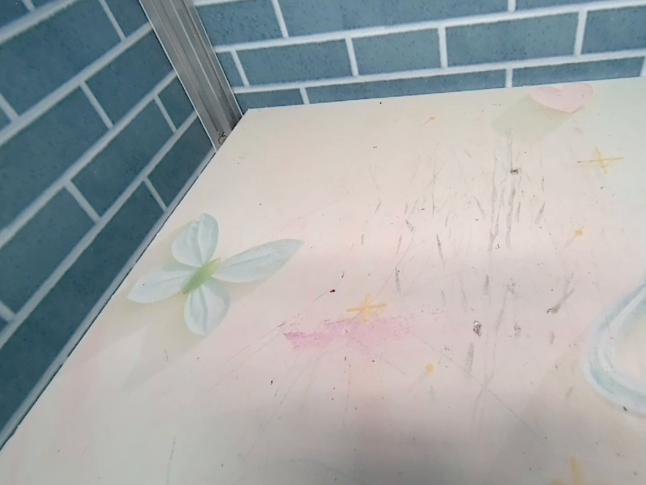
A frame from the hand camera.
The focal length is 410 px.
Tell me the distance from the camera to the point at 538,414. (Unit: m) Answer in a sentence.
As far as I can tell, the point at 538,414 is 0.17 m from the camera.
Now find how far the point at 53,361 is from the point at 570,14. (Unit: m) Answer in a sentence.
The real-world distance between the point at 570,14 and the point at 53,361 is approximately 0.49 m.
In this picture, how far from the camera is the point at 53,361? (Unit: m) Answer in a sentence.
From the viewpoint of this photo, the point at 53,361 is 0.35 m away.
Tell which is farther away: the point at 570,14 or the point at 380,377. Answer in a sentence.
For the point at 570,14 versus the point at 380,377, the deeper object is the point at 570,14.
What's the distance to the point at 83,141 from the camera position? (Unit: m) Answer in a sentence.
The estimated depth of the point at 83,141 from the camera is 0.39 m.
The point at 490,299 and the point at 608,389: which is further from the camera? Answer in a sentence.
Given the point at 490,299 and the point at 608,389, the farther one from the lens is the point at 490,299.
